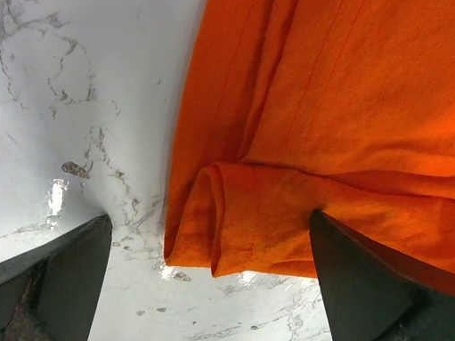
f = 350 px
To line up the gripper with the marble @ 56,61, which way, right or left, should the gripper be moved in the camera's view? left
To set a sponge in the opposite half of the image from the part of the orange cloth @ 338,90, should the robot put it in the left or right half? left
